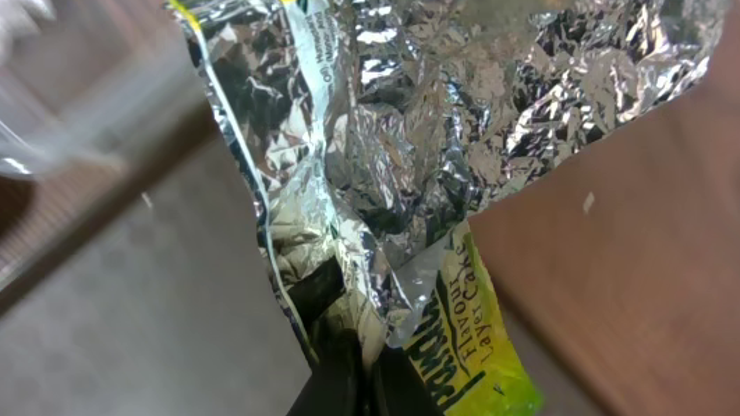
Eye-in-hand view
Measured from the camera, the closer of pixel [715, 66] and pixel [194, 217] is pixel [194, 217].
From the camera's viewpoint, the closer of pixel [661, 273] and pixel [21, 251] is pixel [21, 251].
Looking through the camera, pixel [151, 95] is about 236 millimeters away.
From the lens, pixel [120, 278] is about 232 millimeters away.
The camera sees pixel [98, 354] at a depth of 229 millimeters.
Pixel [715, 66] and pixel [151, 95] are 370 millimeters apart.
